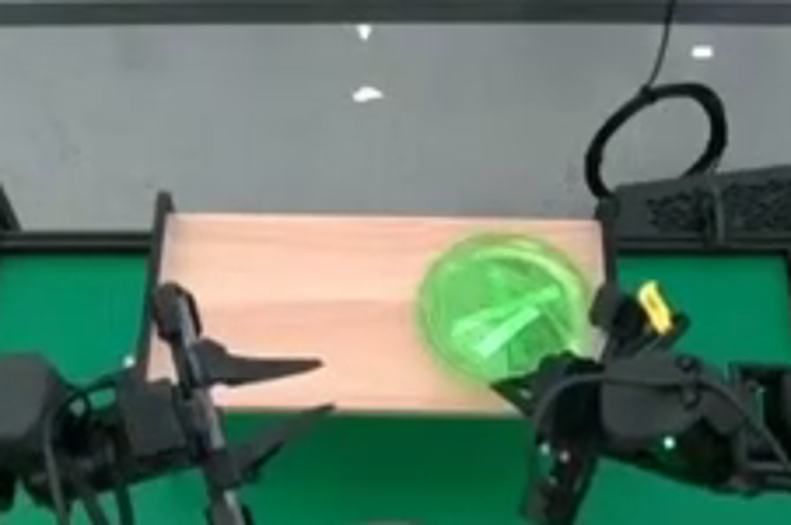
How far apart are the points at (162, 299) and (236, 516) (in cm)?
14.7
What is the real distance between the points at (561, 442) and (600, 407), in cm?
3.8
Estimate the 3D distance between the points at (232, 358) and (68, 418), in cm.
11.0
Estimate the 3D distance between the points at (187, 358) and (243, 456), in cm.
8.0
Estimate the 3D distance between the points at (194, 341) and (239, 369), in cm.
4.1
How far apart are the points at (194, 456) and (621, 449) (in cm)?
28.9
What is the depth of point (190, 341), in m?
0.743
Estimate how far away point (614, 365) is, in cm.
81.3
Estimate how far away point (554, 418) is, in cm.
74.0
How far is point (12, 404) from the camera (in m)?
0.657
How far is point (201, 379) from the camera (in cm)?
73.5
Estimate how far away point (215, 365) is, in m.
0.716
